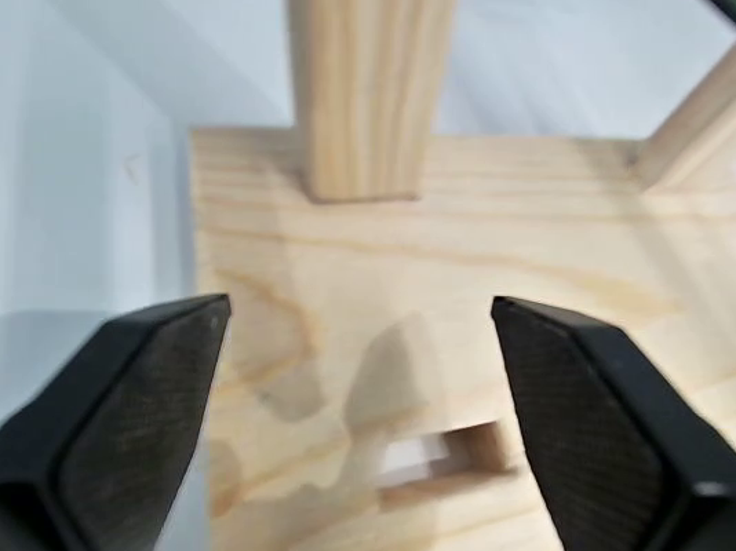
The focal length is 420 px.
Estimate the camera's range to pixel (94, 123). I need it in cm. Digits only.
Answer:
16.4
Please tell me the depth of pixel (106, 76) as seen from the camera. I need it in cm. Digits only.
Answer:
18.0
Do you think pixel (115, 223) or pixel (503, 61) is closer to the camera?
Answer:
pixel (115, 223)
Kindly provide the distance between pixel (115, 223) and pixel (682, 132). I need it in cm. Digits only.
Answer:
22.1
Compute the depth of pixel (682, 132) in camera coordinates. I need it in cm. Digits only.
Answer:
17.8
